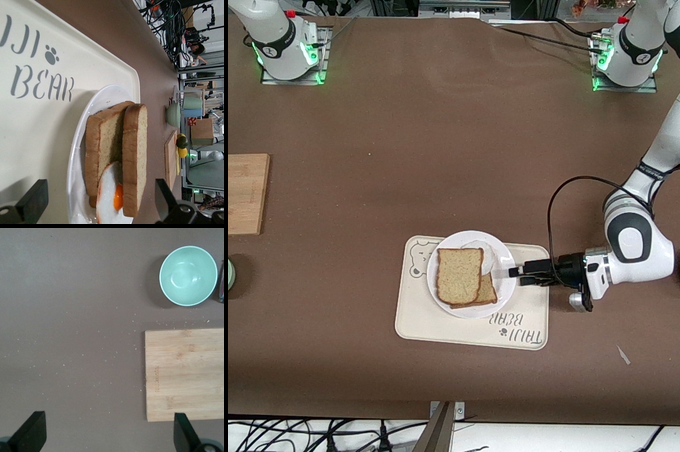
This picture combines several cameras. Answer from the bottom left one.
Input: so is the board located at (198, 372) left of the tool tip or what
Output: no
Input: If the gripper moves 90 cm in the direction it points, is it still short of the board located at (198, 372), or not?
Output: no
